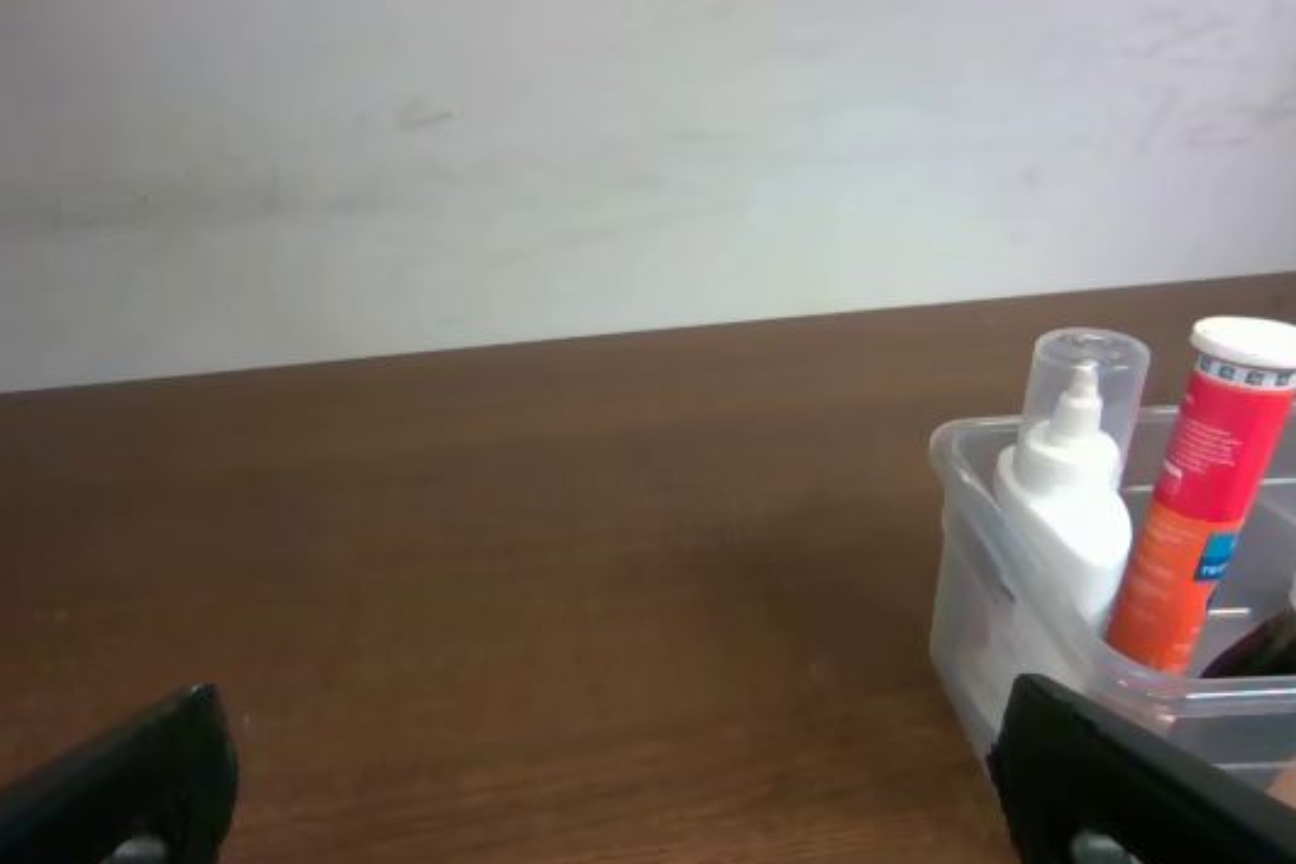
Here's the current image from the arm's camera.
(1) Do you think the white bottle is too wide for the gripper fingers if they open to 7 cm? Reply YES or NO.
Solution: NO
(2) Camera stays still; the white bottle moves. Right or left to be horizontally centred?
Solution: left
